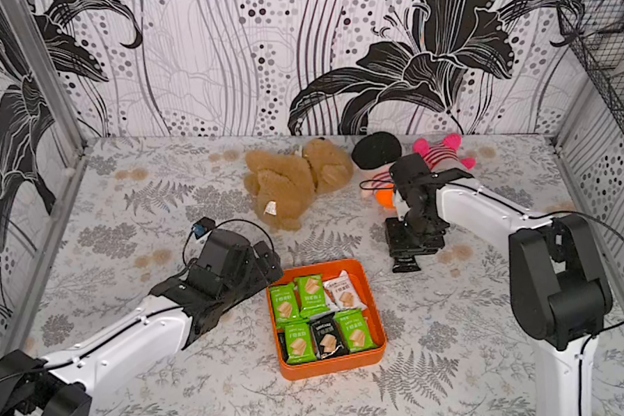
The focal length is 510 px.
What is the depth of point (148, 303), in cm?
60.3
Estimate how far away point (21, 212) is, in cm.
104.5
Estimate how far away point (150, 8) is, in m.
1.005
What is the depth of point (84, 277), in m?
1.005
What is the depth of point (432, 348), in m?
0.908
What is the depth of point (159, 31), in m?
1.046
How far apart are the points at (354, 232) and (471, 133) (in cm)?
43.5
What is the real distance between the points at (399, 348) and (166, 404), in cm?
41.2
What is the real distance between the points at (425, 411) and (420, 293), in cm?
21.8
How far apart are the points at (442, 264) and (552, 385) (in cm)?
42.4
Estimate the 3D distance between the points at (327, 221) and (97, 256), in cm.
48.1
